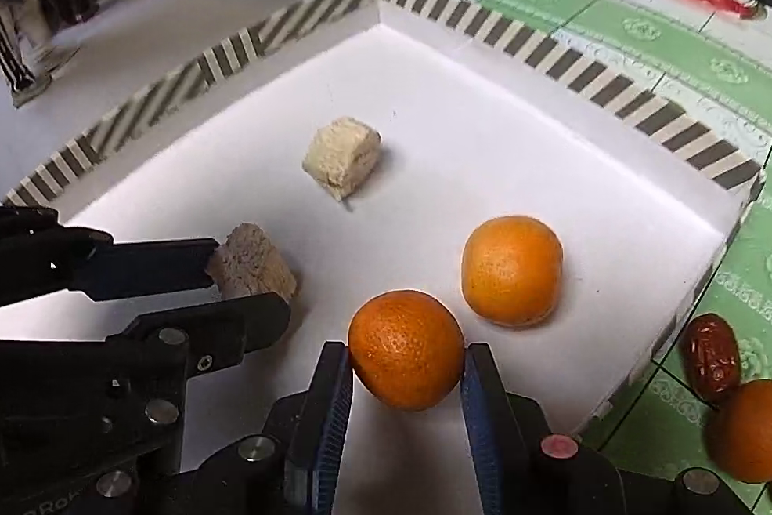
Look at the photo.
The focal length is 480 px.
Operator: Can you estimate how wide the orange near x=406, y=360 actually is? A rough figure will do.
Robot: 3 cm
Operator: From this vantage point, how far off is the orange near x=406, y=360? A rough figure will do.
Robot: 11 cm
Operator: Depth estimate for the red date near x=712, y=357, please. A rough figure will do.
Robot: 12 cm
